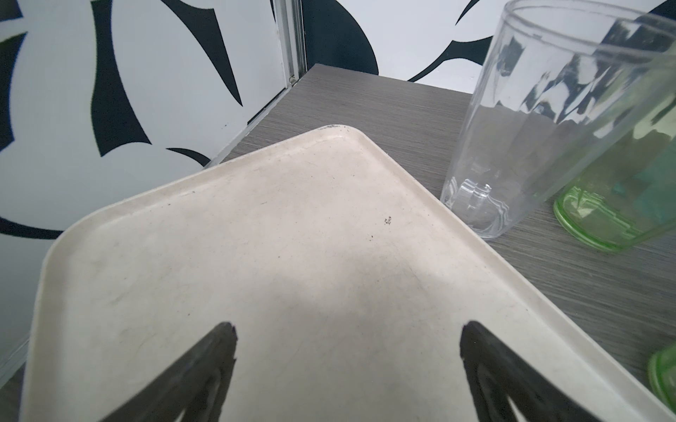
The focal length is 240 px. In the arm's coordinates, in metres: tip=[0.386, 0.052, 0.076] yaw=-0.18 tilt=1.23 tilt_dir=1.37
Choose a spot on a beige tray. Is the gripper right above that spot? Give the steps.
Beige tray: at (301, 243)
Where the gripper would land: (339, 369)
Error right in the image ≈ -0.030 m
Error up in the image ≈ 0.077 m
Image right, in the arm's axes = (cos(yaw), sin(yaw)) = (cos(-0.18), sin(-0.18)) = (0.984, -0.179)
Image up, in the arm's axes = (-sin(yaw), cos(yaw)) = (0.179, 0.984)
Move = error right × image right + error up × image up = -0.030 × (0.984, -0.179) + 0.077 × (0.179, 0.984) = (-0.016, 0.081) m
New position = tip + move = (0.386, 0.052) + (-0.016, 0.081) = (0.370, 0.133) m
Length of the move = √((-0.016)² + 0.081²) = 0.083 m
Lined up (within 0.02 m)? 0.083 ≥ 0.02, so no
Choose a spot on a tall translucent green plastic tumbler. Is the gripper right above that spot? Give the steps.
Tall translucent green plastic tumbler: at (609, 216)
Where the gripper would land: (339, 369)
Error right in the image ≈ 0.207 m
Error up in the image ≈ 0.088 m
Image right, in the arm's axes = (cos(yaw), sin(yaw)) = (cos(-0.18), sin(-0.18)) = (0.984, -0.179)
Image up, in the arm's axes = (-sin(yaw), cos(yaw)) = (0.179, 0.984)
Move = error right × image right + error up × image up = 0.207 × (0.984, -0.179) + 0.088 × (0.179, 0.984) = (0.219, 0.050) m
New position = tip + move = (0.386, 0.052) + (0.219, 0.050) = (0.605, 0.102) m
Length of the move = √(0.219² + 0.050²) = 0.225 m
Lined up (within 0.02 m)? 0.225 ≥ 0.02, so no
